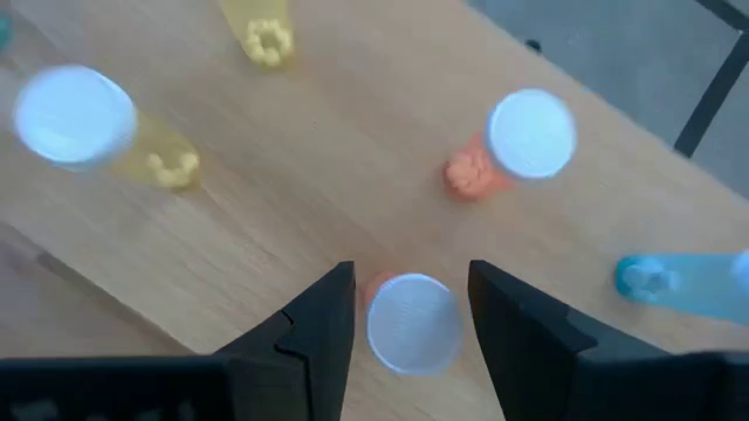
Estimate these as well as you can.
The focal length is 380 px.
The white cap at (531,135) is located 5.2 cm from the end effector's fingertips.
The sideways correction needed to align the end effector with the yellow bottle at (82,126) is 9.0 cm to the left.
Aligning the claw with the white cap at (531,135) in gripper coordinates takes 3.3 cm to the right and 3.8 cm up.
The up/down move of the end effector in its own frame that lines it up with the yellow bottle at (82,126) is 4.2 cm up.
